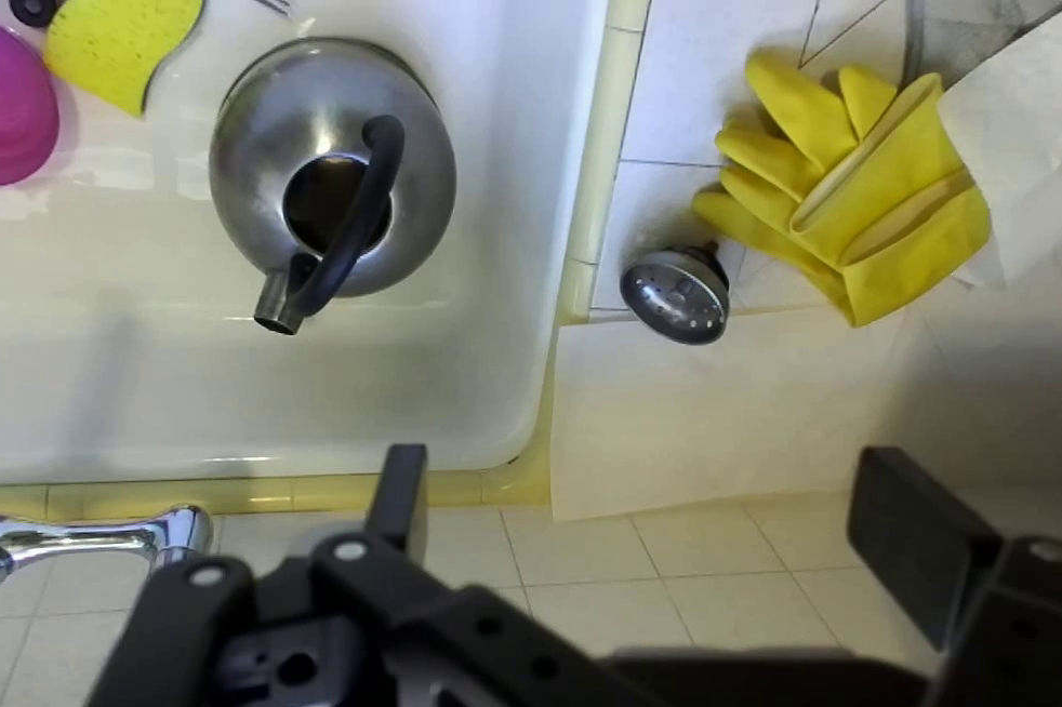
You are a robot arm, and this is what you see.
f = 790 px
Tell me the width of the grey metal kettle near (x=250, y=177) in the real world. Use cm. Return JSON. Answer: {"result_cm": 18.2}
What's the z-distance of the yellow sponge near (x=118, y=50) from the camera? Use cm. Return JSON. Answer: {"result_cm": 57.5}
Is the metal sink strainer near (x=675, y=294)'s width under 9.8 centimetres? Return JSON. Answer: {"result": true}
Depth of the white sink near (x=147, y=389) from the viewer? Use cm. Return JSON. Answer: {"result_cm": 65.7}
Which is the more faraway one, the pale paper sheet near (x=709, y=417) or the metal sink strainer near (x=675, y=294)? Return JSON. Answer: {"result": "pale paper sheet"}
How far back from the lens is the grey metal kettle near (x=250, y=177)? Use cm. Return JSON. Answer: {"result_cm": 56.3}
